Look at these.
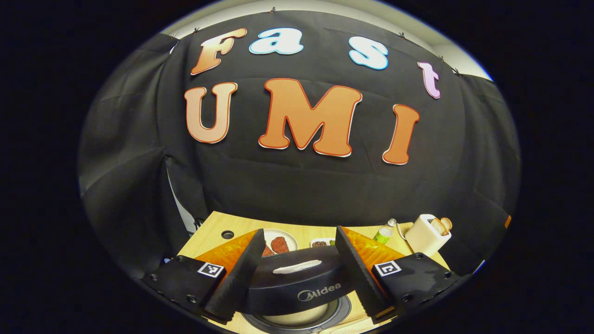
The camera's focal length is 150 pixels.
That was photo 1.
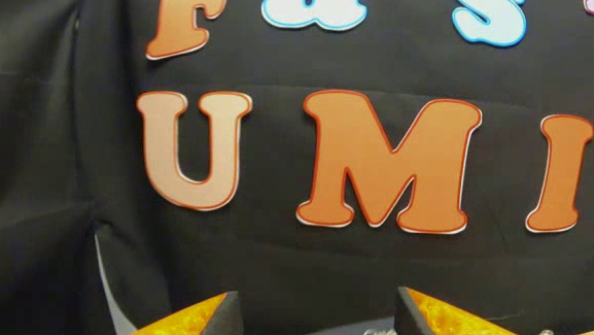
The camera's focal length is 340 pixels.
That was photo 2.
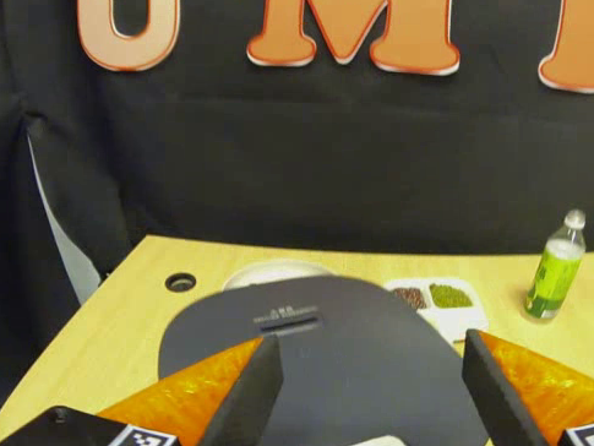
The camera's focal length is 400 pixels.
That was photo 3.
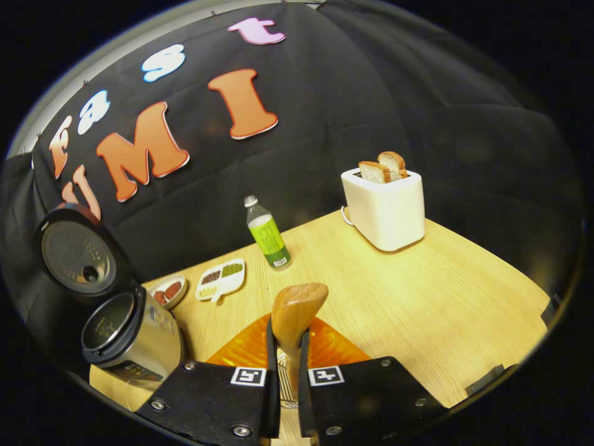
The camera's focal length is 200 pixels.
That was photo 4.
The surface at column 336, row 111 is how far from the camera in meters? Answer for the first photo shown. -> approximately 0.491 m
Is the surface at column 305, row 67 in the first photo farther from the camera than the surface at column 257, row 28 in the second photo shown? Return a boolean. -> false
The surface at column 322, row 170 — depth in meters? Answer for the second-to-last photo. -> approximately 0.712 m
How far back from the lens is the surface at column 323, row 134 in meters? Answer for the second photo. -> approximately 0.650 m
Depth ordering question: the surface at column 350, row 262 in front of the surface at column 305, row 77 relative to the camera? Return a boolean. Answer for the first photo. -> true
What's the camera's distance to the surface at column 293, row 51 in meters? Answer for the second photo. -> approximately 0.656 m
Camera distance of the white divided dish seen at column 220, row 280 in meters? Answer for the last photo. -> approximately 0.499 m
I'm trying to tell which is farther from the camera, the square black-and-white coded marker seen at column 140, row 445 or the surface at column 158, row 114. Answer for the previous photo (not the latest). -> the surface at column 158, row 114
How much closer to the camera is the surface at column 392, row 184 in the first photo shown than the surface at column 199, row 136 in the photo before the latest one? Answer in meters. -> 0.146 m
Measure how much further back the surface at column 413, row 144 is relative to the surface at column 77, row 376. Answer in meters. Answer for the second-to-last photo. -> approximately 0.200 m
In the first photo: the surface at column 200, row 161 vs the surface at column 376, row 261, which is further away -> the surface at column 200, row 161
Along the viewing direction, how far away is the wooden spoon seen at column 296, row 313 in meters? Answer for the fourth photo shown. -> approximately 0.100 m
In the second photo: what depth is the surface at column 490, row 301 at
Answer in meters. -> approximately 0.615 m
